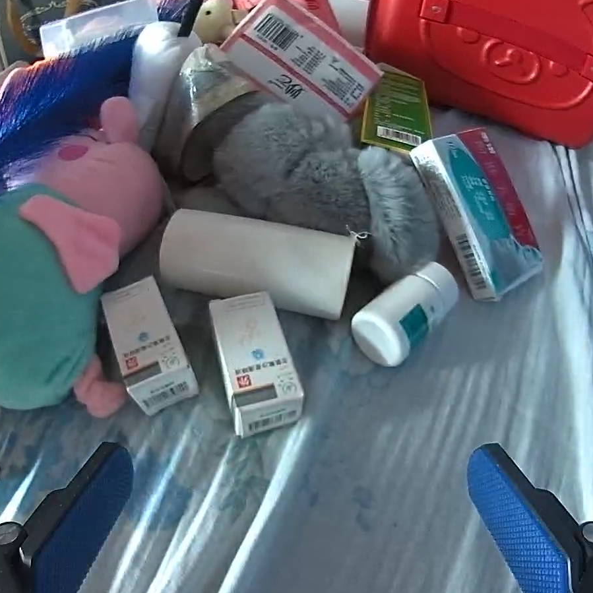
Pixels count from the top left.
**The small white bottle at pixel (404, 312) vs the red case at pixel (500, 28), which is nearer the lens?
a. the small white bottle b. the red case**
a

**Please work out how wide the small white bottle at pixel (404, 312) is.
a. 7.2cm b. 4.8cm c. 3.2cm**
c

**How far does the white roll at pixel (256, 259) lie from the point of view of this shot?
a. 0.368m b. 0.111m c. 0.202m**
c

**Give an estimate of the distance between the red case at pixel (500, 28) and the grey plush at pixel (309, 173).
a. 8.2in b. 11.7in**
b

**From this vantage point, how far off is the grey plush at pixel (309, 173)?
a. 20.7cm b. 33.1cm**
a

